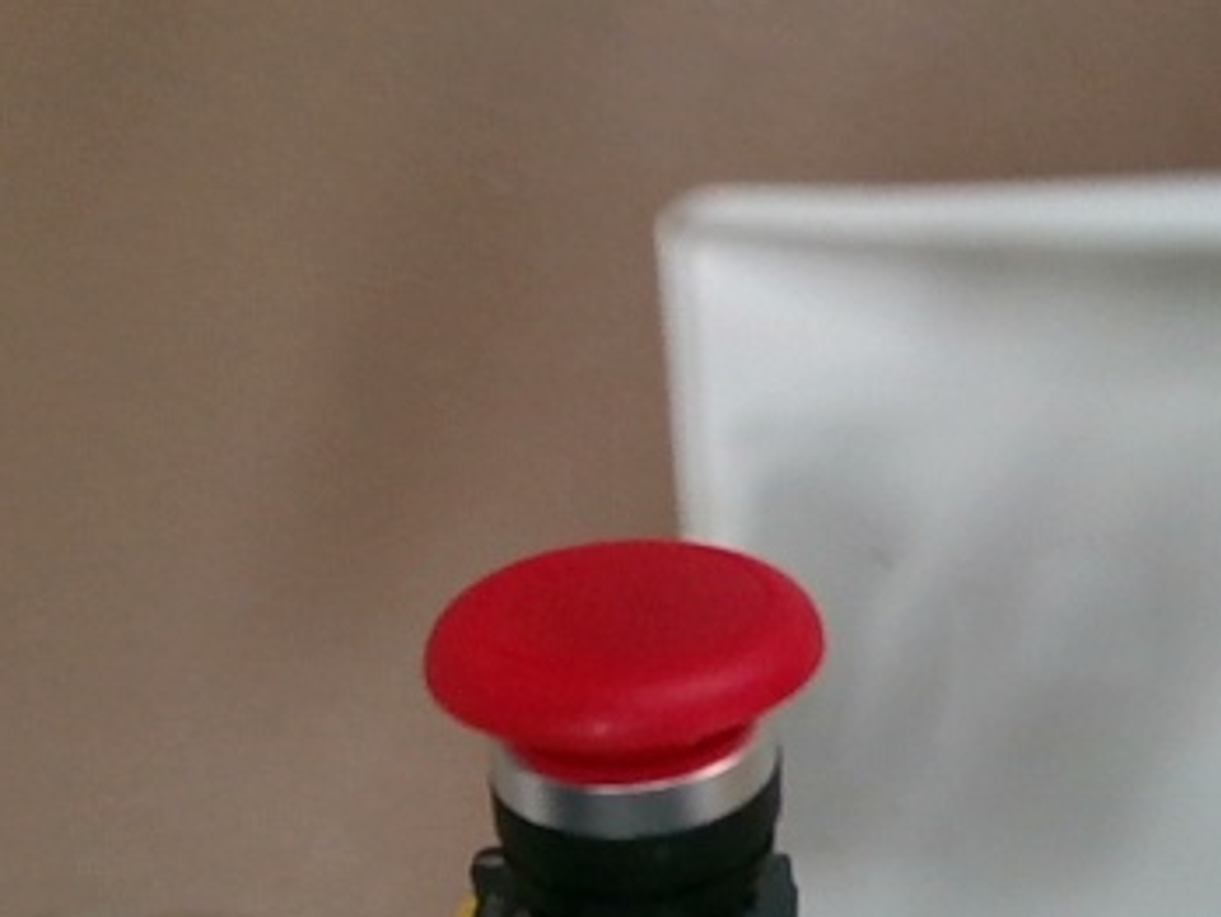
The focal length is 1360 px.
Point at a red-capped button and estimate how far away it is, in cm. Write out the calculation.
Location: (613, 659)
Endpoints: (428, 661), (820, 661)
Size in the image = 820 - 428 = 392 px
Real size ~ 3.9 cm
Distance from the camera = focal length * real size / size in the image = 1360 * 3.9 / 392 = 13.5 cm
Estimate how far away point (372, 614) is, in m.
0.40
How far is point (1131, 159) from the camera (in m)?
0.34
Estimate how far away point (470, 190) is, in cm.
35.7
